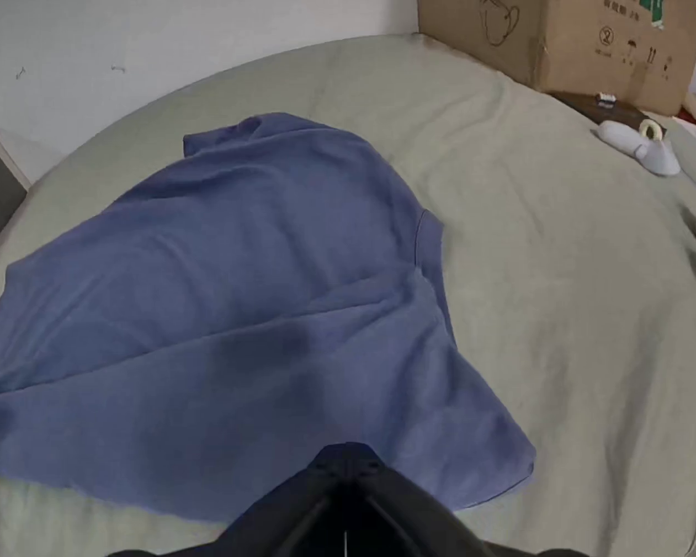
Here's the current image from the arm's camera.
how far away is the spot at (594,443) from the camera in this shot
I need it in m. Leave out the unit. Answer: 0.126
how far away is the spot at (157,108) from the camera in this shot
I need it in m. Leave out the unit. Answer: 0.680
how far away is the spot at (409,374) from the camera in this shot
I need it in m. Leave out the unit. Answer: 0.166
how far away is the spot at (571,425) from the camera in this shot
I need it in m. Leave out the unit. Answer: 0.137
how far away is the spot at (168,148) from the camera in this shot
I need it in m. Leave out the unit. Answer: 0.443
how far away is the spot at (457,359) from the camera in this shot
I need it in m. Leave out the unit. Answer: 0.167
